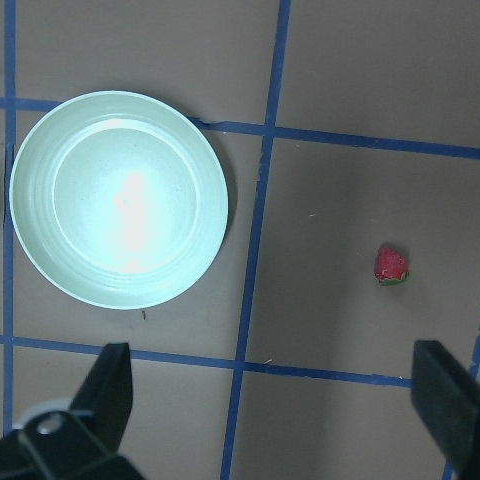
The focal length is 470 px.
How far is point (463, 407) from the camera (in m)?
0.11
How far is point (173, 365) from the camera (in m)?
0.48
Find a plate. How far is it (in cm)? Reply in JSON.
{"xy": [119, 187], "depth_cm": 43.8}
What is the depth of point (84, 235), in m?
0.45
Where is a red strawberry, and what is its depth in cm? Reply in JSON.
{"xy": [392, 269], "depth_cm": 42.8}
